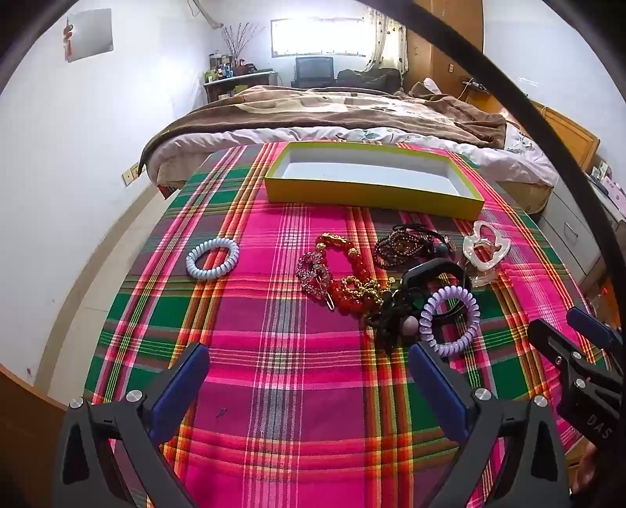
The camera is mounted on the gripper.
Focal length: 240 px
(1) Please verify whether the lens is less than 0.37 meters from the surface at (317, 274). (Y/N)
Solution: Y.
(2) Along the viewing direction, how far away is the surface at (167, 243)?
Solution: Approx. 0.245 meters.
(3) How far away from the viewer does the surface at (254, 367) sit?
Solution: Approx. 0.153 meters.
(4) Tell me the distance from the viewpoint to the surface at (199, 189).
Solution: Approx. 0.332 meters.
